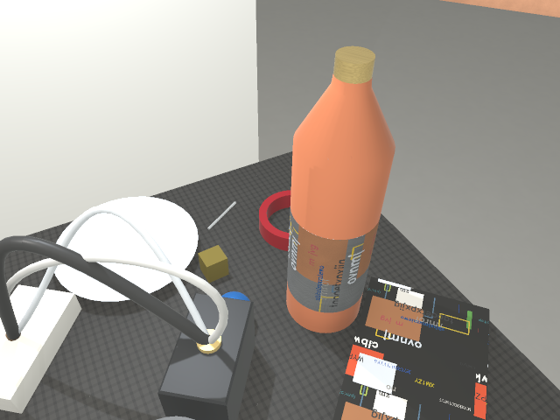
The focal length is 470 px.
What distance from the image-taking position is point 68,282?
0.558 m

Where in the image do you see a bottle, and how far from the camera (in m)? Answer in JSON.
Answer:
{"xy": [337, 196], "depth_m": 0.391}

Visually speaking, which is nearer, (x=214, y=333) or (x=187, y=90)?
(x=214, y=333)

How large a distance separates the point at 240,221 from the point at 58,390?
0.301m

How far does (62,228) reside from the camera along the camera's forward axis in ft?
2.120

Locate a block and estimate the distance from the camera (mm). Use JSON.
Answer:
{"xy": [213, 263], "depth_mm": 565}

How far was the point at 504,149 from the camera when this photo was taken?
1954 millimetres

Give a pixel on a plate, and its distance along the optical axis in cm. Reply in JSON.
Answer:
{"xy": [126, 241], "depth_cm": 62.6}

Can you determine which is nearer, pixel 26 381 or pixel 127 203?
pixel 26 381

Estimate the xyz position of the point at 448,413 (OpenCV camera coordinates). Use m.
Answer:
(0.162, 0.196, 0.452)

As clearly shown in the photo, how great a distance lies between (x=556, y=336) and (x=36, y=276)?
1324 millimetres

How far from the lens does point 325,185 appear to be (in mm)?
387

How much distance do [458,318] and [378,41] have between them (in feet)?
8.085

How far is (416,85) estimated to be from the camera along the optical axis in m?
2.339

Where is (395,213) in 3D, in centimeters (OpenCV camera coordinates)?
(40.7, 1.4, 165.8)

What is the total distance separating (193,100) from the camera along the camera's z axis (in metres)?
0.900

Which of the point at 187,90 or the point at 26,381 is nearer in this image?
the point at 26,381

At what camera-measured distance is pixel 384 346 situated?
1.649 ft

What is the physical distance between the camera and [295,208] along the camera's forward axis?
0.436 m

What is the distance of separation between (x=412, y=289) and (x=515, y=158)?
159.6cm
